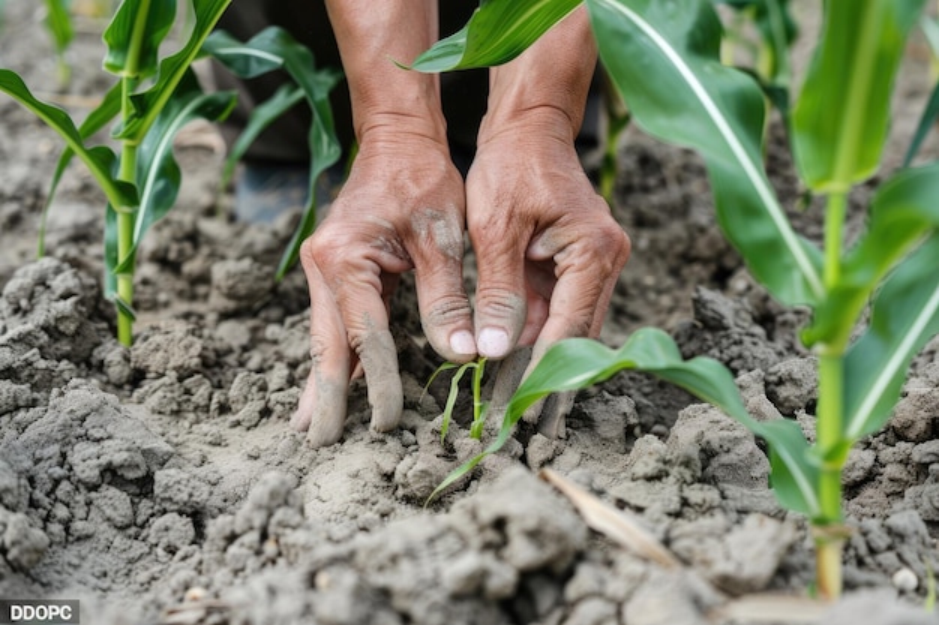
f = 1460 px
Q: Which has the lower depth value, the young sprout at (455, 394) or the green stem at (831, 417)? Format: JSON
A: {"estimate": "green stem"}
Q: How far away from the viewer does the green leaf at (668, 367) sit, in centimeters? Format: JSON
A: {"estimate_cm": 67.6}
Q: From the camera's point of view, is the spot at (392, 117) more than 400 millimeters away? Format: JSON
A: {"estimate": true}
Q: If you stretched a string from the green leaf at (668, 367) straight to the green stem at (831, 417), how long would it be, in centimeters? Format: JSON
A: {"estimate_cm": 7.7}
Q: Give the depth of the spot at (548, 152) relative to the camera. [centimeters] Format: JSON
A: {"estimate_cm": 82.4}
